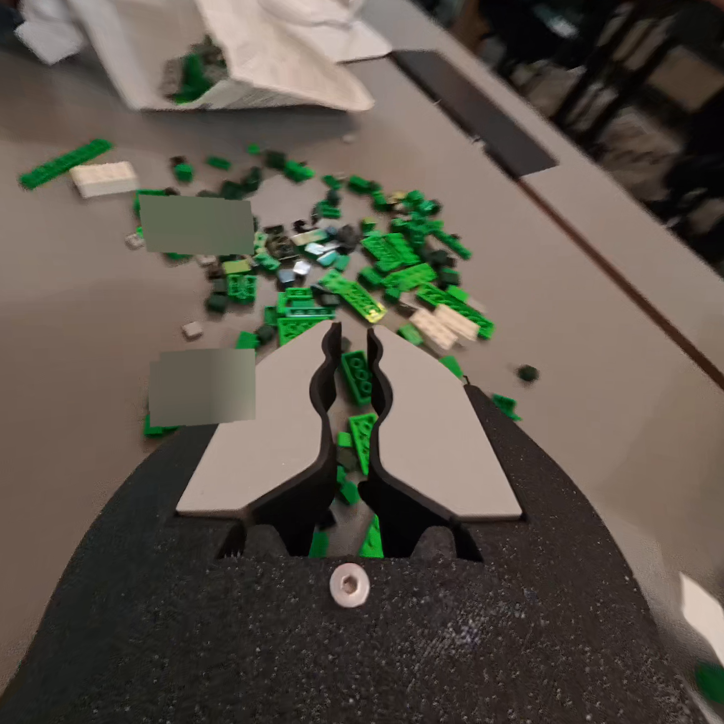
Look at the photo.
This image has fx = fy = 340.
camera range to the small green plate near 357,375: 20.2 centimeters
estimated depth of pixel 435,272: 27.4 centimeters
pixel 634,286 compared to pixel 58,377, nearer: Pixel 58,377
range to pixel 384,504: 7.4 centimeters
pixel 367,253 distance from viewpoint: 26.4 centimeters
